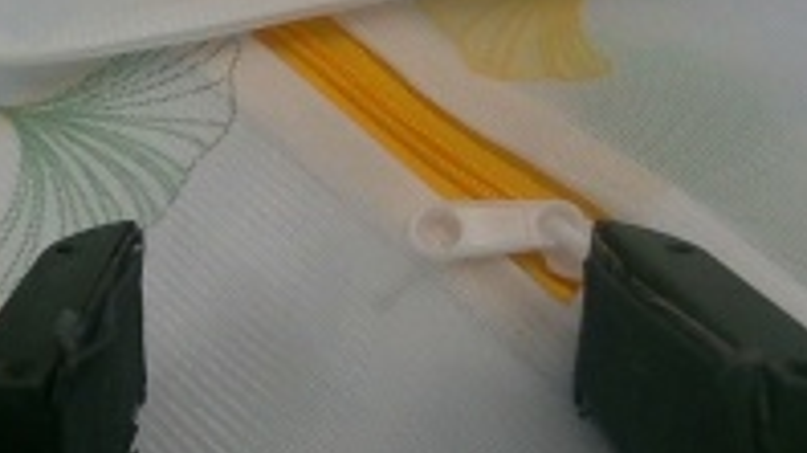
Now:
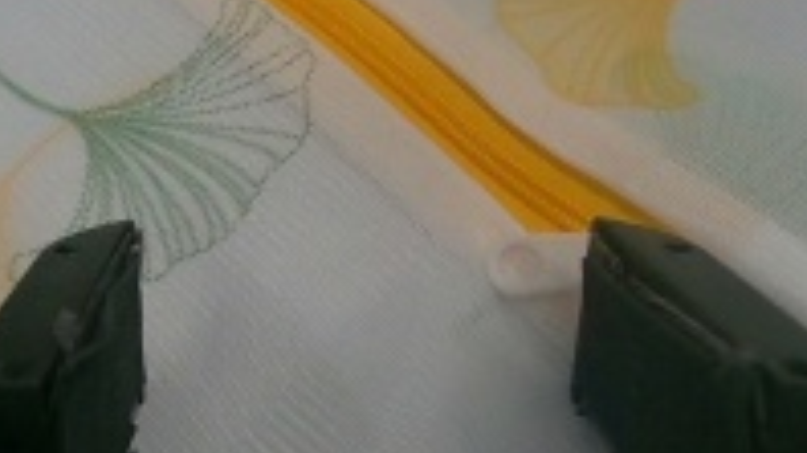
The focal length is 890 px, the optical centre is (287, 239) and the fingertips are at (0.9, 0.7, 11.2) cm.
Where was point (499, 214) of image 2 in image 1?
[417, 186]
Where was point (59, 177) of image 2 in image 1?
out of view
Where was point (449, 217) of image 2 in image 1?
[369, 191]
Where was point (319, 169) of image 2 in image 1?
[245, 153]
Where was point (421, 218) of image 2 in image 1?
[344, 195]
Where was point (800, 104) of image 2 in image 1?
[705, 73]
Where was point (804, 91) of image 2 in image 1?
[709, 61]
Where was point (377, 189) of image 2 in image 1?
[301, 170]
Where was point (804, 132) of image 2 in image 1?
[709, 100]
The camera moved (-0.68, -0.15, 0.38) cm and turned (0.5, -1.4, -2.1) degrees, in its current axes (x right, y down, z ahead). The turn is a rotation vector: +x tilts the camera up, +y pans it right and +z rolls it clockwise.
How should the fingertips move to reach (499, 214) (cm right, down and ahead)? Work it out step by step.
In image 1: (417, 186)
Lens distortion: small
Without the rotation = (417, 186) rotated by (-0.5, 1.4, 2.1) degrees = (441, 199)
Parallax in x = 441 - 499 = -58 px
Pixels from centre = 441 - 287 = 154 px
Depth = (focal length * move right - pixels from centre * move ahead) / parallax = (890 * (-0.68) - 154 * 0.38) / (-58) = (-605.2 - 58.52) / (-58) = -663.72 / (-58) = 11.4 cm
Right of the camera = (x - centre x) * depth / focal length = (499 - 287) * 11.4 / 890 = 2.7 cm
Down from the camera = (y - centre y) * depth / focal length = (214 - 239) * 11.4 / 890 = -0.3 cm
Offset = (right, down, depth) - fingertips = (2.7, -0.3, 11.4) - (0.9, 0.7, 11.2) = (1.8, -1.0, 0.2) cm
Between the fingers? yes
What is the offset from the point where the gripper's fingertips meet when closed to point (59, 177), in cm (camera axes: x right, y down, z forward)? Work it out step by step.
In image 1: out of view, so can't triangulate
Estimated depth ≈ 12.8 cm
Right of the camera = (x - centre x) * depth / focal length = (59 - 287) * 12.8 / 890 = -3.3 cm
Down from the camera = (y - centre y) * depth / focal length = (177 - 239) * 12.8 / 890 = -0.9 cm
Offset = (right, down, depth) - fingertips = (-3.3, -0.9, 12.8) - (0.9, 0.7, 11.2) = (-4.2, -1.6, 1.6) cm
Between the fingers? no
